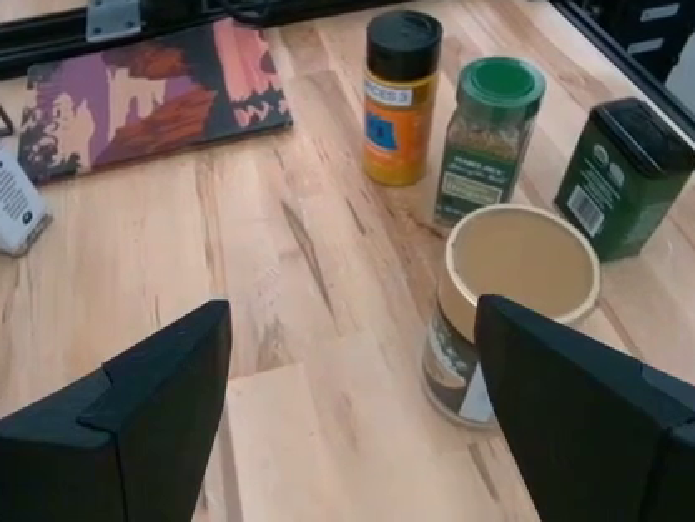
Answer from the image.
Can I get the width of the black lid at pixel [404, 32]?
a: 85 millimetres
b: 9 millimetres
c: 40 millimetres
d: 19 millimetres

c: 40 millimetres

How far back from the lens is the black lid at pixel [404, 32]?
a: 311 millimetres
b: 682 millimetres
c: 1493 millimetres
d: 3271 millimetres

a: 311 millimetres

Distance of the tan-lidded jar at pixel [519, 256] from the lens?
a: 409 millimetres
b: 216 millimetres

b: 216 millimetres

